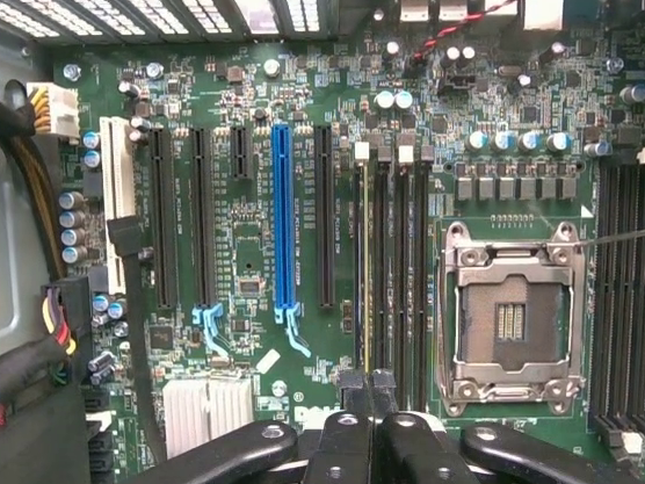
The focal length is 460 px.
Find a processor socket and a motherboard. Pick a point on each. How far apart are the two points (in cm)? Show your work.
Processor socket: at (509, 312), depth ≈ 23.7 cm
Motherboard: at (333, 245), depth ≈ 23.2 cm
Difference in the image plane ≈ 9.8 cm
Depth difference = 23.7 - 23.2 = 0.5 cm
Total distance = sqrt(difference in the image plane^2 + depth difference^2) = sqrt(9.8^2 + 0.5^2) = 9.8 cm
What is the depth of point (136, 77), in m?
0.229
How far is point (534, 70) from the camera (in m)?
0.227
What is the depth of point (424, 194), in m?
0.231
